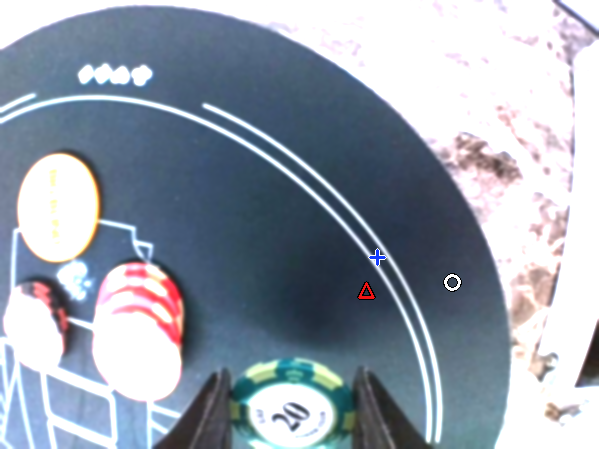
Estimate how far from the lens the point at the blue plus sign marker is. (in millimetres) 130 mm.
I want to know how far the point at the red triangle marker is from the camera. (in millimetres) 130 mm.
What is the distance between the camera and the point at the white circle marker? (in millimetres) 132 mm.
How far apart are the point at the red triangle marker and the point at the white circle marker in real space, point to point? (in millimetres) 42 mm.
